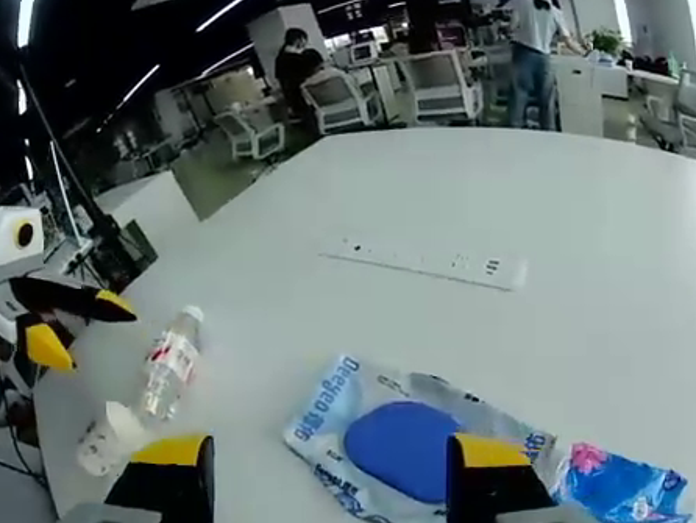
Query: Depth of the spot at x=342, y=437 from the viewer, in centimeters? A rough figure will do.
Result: ~25cm.
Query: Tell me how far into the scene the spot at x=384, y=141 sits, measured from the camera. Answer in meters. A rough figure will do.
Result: ~0.90m.
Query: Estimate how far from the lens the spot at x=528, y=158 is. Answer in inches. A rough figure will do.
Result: ~24in.
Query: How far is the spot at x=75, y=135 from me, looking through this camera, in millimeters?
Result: ~3586mm.
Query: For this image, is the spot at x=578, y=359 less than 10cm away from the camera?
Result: No.
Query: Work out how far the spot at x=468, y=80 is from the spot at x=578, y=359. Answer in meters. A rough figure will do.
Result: ~2.59m.
